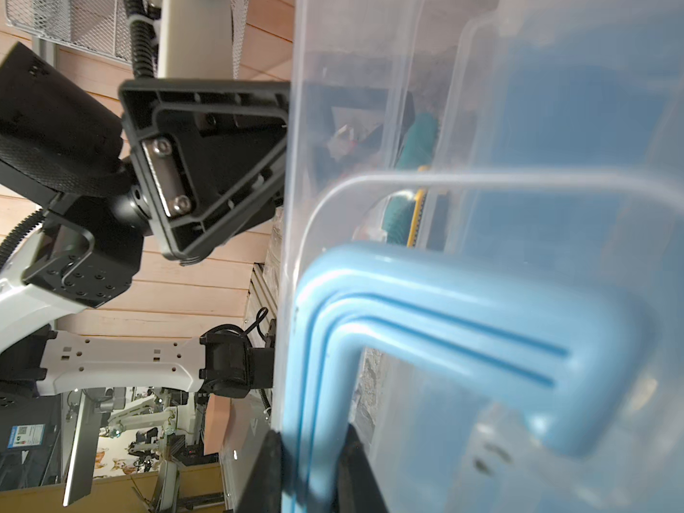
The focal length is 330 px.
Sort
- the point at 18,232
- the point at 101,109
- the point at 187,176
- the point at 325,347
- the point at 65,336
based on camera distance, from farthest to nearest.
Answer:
the point at 65,336, the point at 18,232, the point at 101,109, the point at 187,176, the point at 325,347

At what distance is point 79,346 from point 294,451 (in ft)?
1.452

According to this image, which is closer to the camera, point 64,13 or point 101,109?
point 101,109

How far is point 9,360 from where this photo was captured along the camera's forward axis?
31.8 centimetres

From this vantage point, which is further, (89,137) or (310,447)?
(89,137)

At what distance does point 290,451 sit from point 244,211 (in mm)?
78

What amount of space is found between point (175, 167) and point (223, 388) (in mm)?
402

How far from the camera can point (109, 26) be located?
473 millimetres

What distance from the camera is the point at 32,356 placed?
1.103 ft

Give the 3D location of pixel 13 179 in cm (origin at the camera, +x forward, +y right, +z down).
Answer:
(15.9, -18.3, -4.1)

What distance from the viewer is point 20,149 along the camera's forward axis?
0.144 metres

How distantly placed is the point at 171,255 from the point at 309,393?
0.090m

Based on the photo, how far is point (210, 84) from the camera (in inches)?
4.13

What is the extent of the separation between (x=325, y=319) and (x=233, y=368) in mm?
446

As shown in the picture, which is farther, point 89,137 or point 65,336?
point 65,336

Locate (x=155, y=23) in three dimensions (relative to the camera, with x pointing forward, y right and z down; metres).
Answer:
(0.150, -0.092, -0.108)

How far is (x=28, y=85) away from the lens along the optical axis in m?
0.145

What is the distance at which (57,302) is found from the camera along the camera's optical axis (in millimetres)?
229

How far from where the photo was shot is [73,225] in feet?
0.619

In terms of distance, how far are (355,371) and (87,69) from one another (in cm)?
70.7

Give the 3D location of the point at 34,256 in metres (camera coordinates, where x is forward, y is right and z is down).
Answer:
(0.206, -0.221, 0.000)

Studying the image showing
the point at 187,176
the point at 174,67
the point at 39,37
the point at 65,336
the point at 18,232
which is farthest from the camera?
the point at 39,37

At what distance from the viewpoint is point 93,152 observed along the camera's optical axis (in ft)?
0.555
